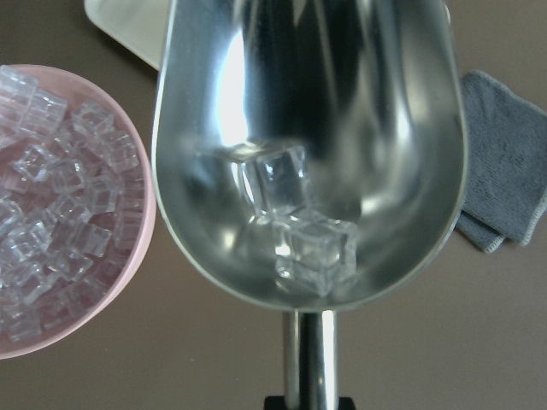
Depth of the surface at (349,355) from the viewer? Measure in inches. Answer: approximately 13.0 in
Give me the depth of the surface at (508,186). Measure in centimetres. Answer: approximately 35.2 cm
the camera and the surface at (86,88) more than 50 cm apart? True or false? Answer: false
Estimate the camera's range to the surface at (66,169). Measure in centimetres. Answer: approximately 31.4 cm
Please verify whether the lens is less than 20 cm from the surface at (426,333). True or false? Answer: false
